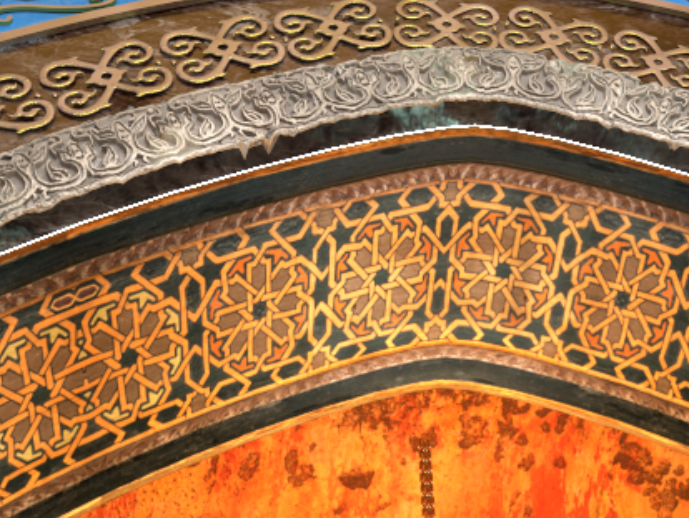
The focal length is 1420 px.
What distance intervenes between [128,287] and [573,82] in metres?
1.35

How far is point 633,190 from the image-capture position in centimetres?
403

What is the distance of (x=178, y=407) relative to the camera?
14.4ft

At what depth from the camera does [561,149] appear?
4030 millimetres

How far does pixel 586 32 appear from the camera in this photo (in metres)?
4.38

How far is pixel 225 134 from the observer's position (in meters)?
3.81

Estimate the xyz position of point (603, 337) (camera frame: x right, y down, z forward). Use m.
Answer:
(0.84, 0.25, 4.47)

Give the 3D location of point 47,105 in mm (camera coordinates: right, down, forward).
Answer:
(-784, -414, 4020)

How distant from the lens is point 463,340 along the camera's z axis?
15.3 feet

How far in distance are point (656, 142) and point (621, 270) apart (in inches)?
17.6

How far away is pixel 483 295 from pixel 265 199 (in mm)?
896

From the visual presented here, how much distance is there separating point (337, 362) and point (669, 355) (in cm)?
106

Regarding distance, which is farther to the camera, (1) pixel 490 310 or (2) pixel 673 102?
(1) pixel 490 310

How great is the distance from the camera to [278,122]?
12.7ft

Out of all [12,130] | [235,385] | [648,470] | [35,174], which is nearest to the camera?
[35,174]

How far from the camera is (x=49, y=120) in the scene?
398cm

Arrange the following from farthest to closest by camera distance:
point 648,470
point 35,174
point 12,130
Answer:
point 648,470, point 12,130, point 35,174

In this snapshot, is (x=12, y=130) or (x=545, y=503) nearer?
(x=12, y=130)

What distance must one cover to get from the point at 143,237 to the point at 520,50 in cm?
127

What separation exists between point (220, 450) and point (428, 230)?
38.9 inches

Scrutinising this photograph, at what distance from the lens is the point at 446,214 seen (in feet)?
14.0

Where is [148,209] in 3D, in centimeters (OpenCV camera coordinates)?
(-49, -13, 380)

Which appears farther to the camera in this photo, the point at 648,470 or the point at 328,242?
the point at 648,470
